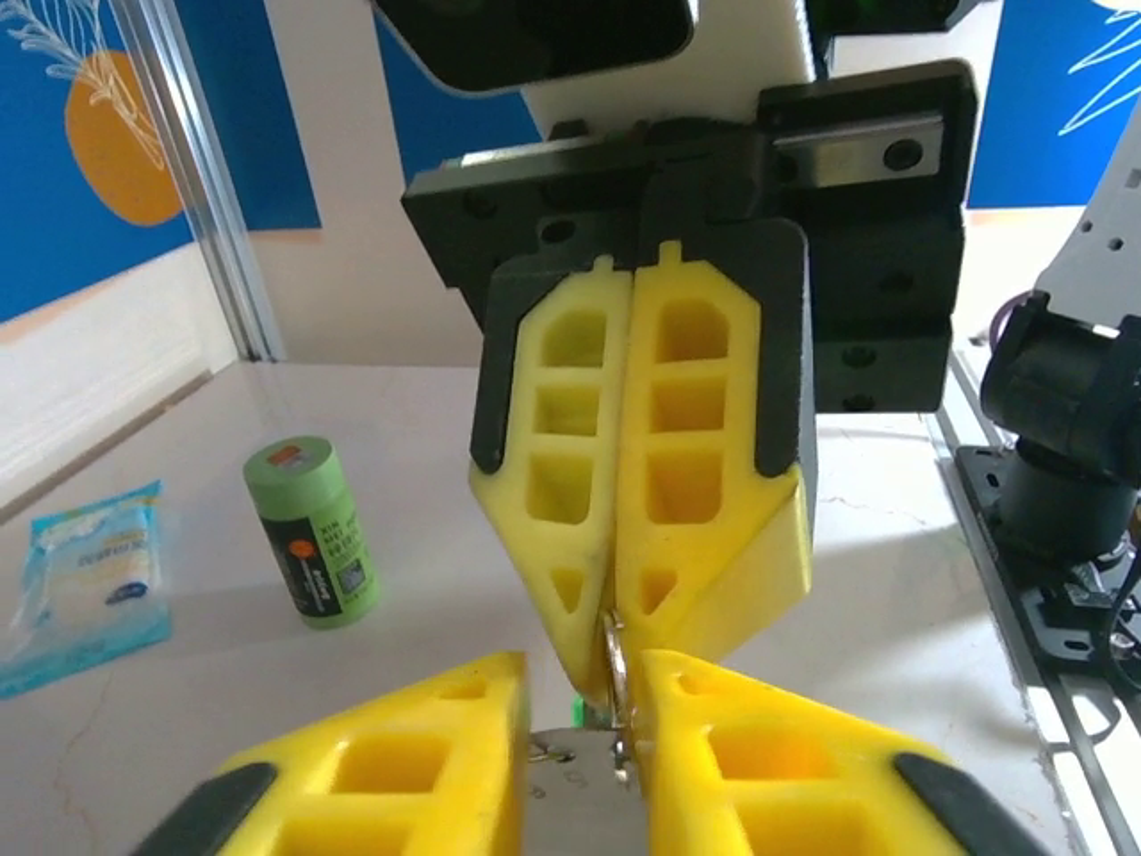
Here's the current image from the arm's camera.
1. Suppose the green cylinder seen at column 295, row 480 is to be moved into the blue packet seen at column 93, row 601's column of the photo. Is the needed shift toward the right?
no
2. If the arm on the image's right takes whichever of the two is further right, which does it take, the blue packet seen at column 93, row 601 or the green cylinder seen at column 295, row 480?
the green cylinder
